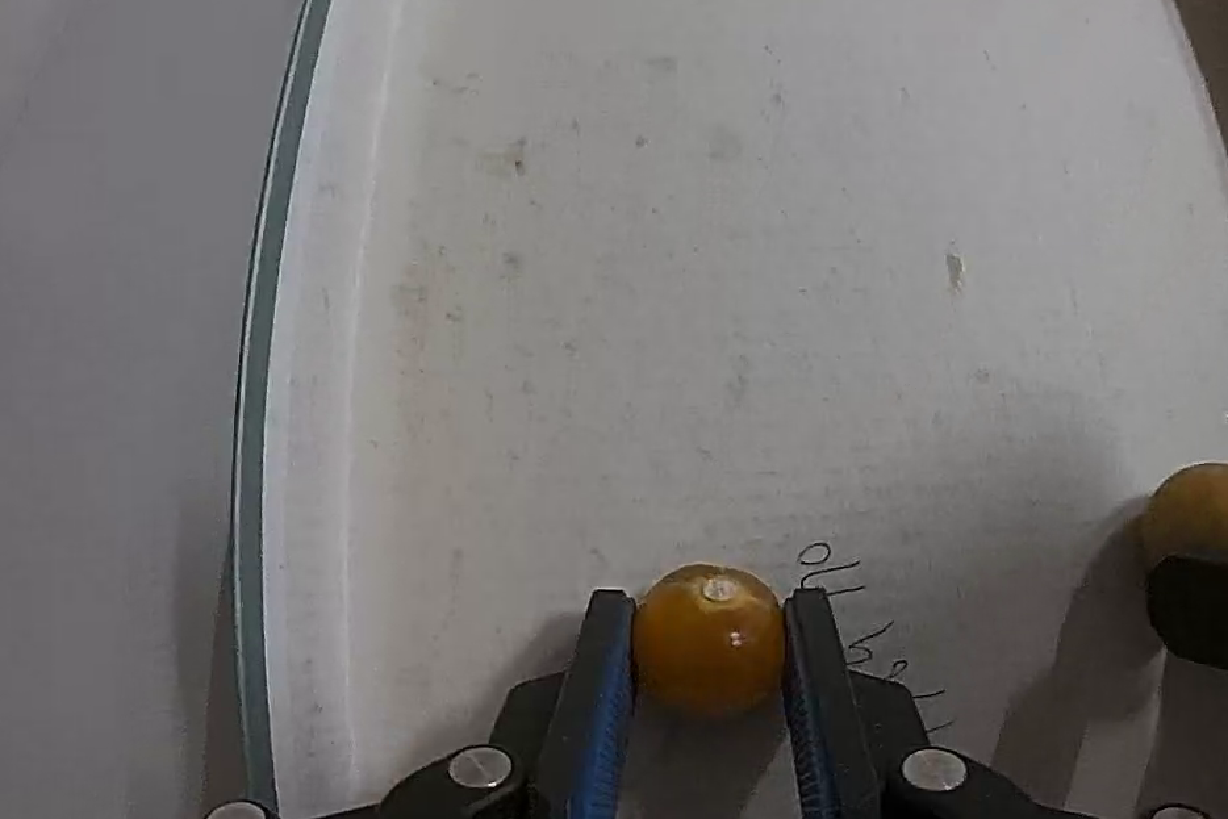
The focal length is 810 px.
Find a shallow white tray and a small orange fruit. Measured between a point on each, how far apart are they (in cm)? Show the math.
Shallow white tray: pixel (337, 59), depth: about 12.4 cm
Small orange fruit: pixel (710, 638), depth: about 11.0 cm
Gap across the image: about 11.5 cm
Depth gap = 12.4 - 11.0 = 1.4 cm
Distance = sqrt(gap across the image^2 + depth gap^2) = sqrt(11.5^2 + 1.4^2) = 11.6 cm
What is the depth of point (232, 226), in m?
0.148
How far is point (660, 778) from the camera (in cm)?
12.4
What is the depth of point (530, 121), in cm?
14.6
